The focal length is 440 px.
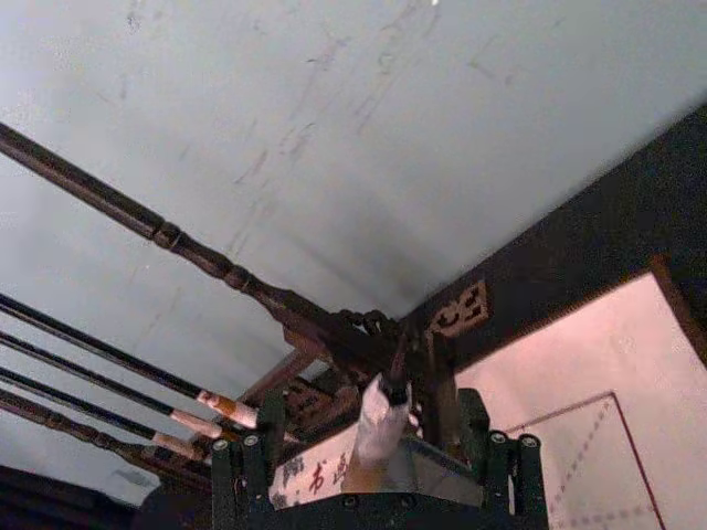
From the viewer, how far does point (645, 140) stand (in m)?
0.269

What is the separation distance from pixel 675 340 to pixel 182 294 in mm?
384

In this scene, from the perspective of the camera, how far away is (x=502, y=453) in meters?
0.132

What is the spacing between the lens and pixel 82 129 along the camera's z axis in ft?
1.005

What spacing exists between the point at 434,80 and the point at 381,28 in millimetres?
43

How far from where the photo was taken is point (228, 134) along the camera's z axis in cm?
29.9

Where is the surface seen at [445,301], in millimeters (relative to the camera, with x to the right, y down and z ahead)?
(77, 30, 355)

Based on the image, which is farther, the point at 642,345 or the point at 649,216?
the point at 649,216

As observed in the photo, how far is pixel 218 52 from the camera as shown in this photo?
262 millimetres

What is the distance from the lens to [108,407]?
24.08 inches

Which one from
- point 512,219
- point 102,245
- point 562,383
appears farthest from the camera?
point 102,245

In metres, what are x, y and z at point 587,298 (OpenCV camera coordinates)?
(0.130, 0.018, 0.238)

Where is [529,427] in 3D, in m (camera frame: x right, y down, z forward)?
(0.094, 0.086, 0.227)

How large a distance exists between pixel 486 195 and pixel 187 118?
215 millimetres

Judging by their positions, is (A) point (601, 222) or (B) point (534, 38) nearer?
(B) point (534, 38)

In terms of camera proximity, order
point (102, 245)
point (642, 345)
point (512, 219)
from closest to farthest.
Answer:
point (642, 345)
point (512, 219)
point (102, 245)

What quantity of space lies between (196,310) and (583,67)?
0.382 meters

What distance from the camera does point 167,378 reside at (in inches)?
10.86

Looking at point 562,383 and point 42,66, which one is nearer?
point 562,383

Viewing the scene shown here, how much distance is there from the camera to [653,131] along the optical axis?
265 mm

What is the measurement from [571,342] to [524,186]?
4.71 inches

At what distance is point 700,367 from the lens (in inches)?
6.97

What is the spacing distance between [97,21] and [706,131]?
1.161ft
